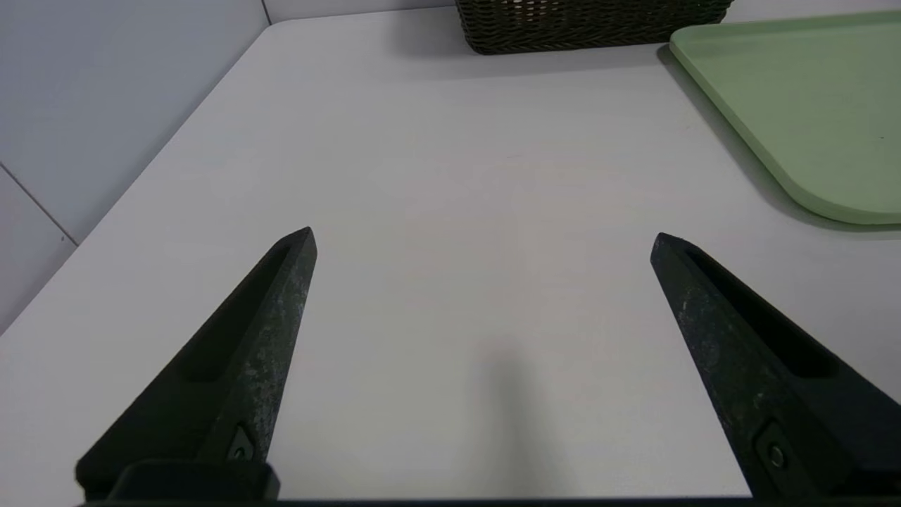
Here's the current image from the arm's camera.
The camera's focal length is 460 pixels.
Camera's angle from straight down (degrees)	46
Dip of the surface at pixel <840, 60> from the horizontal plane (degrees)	0
